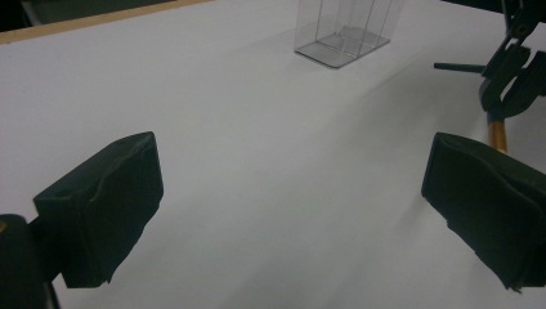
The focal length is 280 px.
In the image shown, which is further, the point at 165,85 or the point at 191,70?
the point at 191,70

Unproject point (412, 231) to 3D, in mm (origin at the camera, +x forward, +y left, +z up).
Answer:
(155, -78, -43)

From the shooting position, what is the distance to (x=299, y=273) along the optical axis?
0.13 metres

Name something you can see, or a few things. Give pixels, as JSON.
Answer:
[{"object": "brush", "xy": [496, 134]}]

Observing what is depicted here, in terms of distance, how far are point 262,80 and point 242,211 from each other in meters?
0.15

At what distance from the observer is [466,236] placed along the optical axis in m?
0.07

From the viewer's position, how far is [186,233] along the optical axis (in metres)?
0.15

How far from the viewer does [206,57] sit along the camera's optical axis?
0.964 feet

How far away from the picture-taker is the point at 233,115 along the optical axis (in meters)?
0.22

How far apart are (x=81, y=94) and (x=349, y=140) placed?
0.22m

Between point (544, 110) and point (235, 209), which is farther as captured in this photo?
point (544, 110)

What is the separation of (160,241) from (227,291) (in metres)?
0.04

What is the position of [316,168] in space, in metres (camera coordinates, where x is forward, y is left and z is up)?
(0.186, -0.029, -0.009)

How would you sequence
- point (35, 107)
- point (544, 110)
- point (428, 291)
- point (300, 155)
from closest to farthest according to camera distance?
point (428, 291)
point (300, 155)
point (35, 107)
point (544, 110)

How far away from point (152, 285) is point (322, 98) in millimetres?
191

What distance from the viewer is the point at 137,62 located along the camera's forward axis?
0.28m

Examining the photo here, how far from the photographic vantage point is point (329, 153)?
197 mm

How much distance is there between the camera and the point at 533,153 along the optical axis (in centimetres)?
20.8
